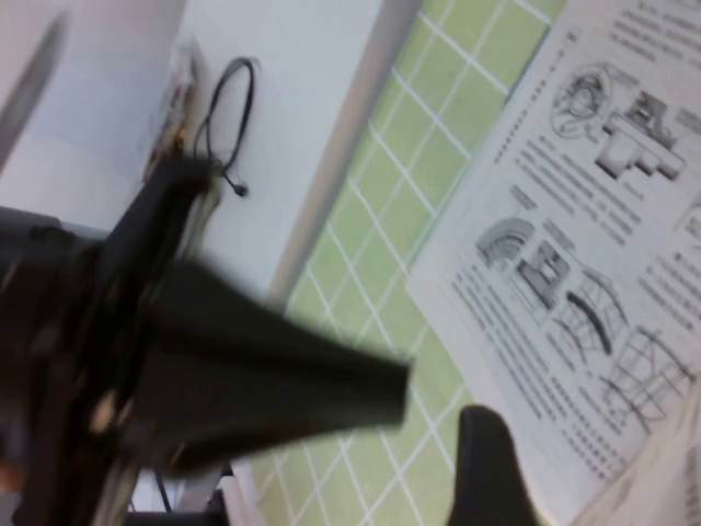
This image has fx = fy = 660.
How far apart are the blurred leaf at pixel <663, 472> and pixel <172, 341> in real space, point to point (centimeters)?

17.1 cm

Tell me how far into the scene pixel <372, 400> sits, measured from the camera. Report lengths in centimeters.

18.3 cm

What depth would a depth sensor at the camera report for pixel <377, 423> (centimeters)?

18.7 cm

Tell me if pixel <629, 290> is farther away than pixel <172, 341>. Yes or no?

Yes

